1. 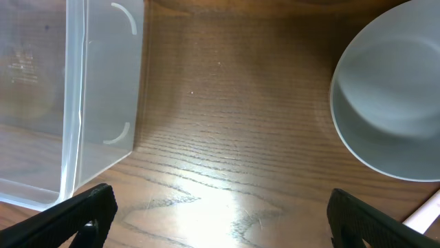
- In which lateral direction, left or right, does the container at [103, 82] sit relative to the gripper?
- Left, as far as I can tell.
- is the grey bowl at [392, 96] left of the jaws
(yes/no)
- No.
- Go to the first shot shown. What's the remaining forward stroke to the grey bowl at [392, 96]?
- The grey bowl at [392, 96] is 108 millimetres ahead.
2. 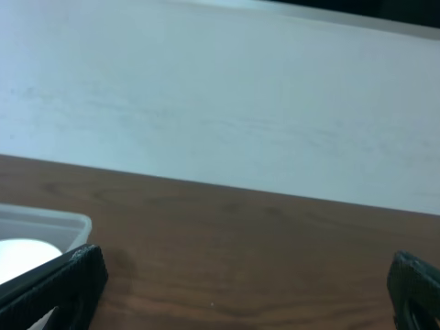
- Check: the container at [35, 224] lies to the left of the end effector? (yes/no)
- Yes.
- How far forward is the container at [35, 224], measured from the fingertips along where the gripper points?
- It's 180 millimetres.
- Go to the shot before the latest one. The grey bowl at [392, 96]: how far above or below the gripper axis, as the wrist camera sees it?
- That's 14 millimetres up, gripper frame.
